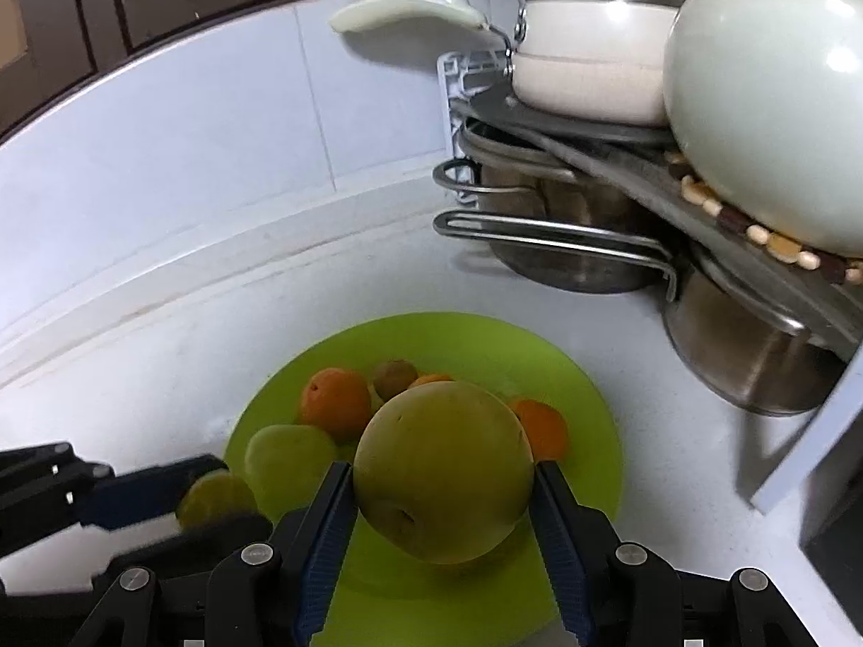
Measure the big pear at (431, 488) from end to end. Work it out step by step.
Physical span: about 4.8 cm
Endpoints: (389, 542), (502, 400)
Apparent span = sqrt((502 - 389)^2 + (542 - 400)^2) = 181 px
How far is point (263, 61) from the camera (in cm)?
30.4
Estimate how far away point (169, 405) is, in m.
0.292
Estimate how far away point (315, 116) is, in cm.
35.9
